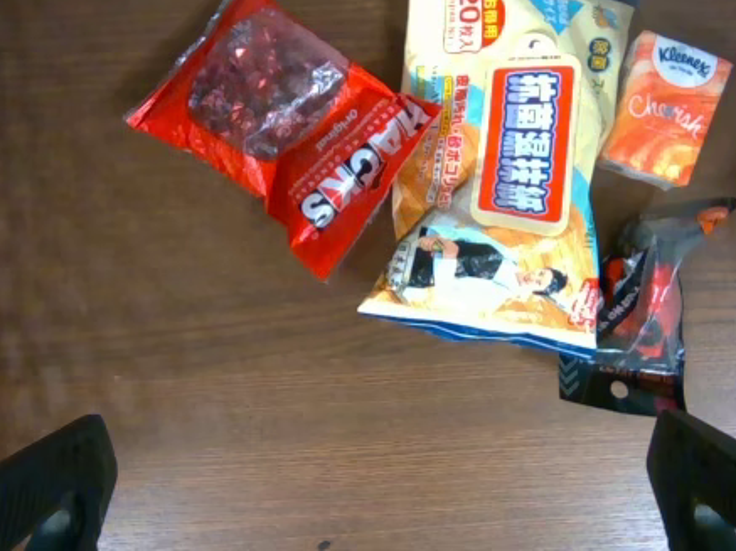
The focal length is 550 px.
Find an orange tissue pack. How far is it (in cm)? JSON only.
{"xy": [664, 103], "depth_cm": 30.0}
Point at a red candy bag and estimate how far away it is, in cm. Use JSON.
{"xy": [287, 122], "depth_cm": 30.3}
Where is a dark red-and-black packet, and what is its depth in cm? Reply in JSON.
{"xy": [639, 309], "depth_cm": 29.5}
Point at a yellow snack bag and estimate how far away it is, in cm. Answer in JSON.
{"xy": [507, 164], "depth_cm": 29.2}
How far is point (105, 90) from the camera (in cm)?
33.7
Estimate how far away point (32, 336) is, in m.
0.339
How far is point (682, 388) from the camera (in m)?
0.329
